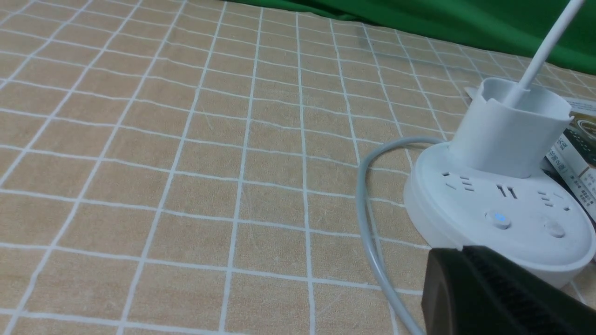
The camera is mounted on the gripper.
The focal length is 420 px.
<question>distance from camera to the plain button at (553,228)?</question>
<answer>0.292 m</answer>
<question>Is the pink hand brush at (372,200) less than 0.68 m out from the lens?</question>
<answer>I don't see any pink hand brush in this image.</answer>
